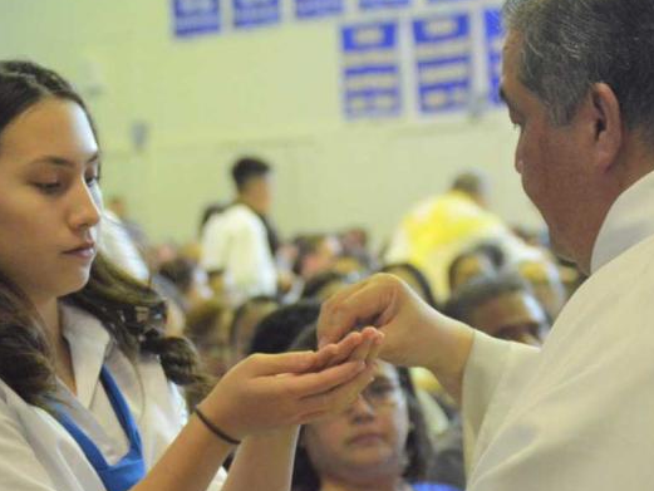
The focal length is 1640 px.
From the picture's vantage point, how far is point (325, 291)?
5.02 metres

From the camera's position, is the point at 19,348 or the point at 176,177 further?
the point at 176,177

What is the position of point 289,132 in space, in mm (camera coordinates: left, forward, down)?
(355, 15483, -1061)

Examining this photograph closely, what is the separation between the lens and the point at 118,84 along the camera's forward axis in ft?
54.3

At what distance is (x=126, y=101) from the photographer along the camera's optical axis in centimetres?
1655

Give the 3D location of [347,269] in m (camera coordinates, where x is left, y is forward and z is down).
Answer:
(-0.08, 6.99, 0.10)

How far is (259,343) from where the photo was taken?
12.5 ft

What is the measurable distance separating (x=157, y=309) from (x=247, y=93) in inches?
527

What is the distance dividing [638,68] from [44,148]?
785mm

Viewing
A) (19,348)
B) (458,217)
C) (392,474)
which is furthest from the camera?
(458,217)

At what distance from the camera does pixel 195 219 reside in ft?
52.9

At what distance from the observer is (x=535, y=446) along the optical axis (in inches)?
67.9

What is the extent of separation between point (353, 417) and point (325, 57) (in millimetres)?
12033

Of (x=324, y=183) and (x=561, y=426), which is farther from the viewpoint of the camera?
(x=324, y=183)

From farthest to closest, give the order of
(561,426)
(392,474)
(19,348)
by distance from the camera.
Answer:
1. (392,474)
2. (19,348)
3. (561,426)

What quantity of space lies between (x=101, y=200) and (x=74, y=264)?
0.20 m

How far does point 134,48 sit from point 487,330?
12.3m

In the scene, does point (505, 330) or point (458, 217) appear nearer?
point (505, 330)

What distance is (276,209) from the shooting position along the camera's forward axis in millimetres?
15551

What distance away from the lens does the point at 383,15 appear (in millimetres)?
14600

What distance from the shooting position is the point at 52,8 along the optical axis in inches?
673

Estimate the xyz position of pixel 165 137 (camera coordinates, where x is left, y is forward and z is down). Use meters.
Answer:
(1.61, 16.35, -1.08)

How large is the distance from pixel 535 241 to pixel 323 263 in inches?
77.6
